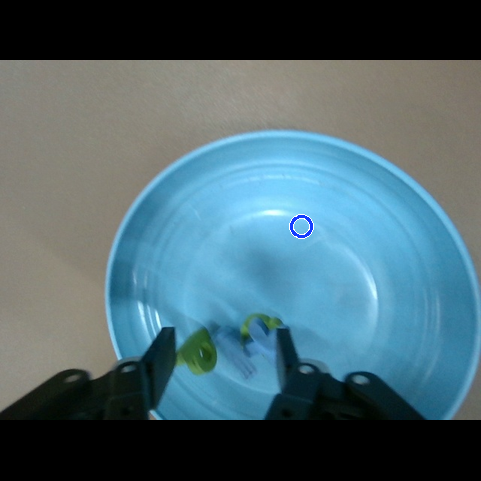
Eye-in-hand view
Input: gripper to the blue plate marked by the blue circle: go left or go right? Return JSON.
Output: {"estimate": "right"}
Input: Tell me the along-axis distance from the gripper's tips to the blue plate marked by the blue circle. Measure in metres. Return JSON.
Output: {"estimate_m": 0.006}
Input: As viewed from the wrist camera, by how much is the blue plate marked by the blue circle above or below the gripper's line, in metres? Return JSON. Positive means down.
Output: {"down_m": -0.072}
